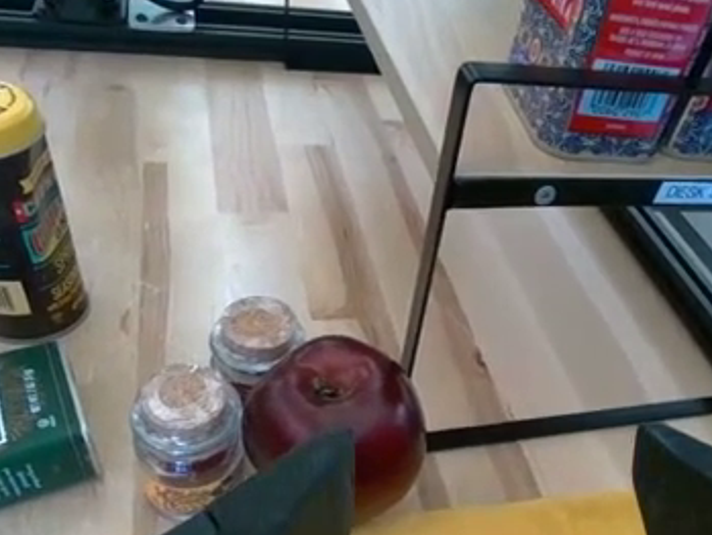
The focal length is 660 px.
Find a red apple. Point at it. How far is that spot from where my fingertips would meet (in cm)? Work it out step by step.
Where the fingertips would meet: pixel (498, 461), depth ≈ 10.9 cm
Red apple: pixel (339, 386), depth ≈ 23.6 cm
Ahead = object depth - fingertip depth = 23.6 - 10.9 = 12.7 cm
Right of the fingertips ≈ -4.4 cm
Down from the fingertips ≈ -0.5 cm
Straight-line distance = sqrt(ahead^2 + right^2 + down^2) = sqrt(12.7^2 + (-4.4)^2 + (-0.5)^2) = 13.4 cm
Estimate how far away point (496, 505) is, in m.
0.291
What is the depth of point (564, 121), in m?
0.221
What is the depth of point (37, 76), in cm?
48.0
